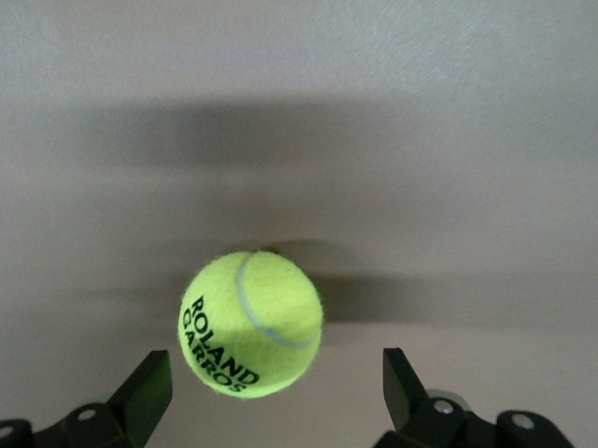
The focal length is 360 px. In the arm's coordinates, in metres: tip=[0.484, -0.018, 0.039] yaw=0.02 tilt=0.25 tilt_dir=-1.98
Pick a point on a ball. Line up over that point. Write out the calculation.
Ball: at (252, 315)
Where the gripper would land: (277, 356)
Error right in the picture ≈ -0.008 m
Error up in the picture ≈ 0.026 m
Picture right, in the arm's axes = (cos(yaw), sin(yaw)) = (cos(0.02), sin(0.02)) = (1.000, 0.020)
Picture up, in the arm's axes = (-sin(yaw), cos(yaw)) = (-0.020, 1.000)
Move = error right × picture right + error up × picture up = -0.008 × (1.000, 0.020) + 0.026 × (-0.020, 1.000) = (-0.009, 0.026) m
Target = tip + move = (0.484, -0.018) + (-0.009, 0.026) = (0.475, 0.008) m
Length of the move = √((-0.009)² + 0.026²) = 0.028 m
Lined up before the move (within 0.02 m)? 0.028 ≥ 0.02, so no
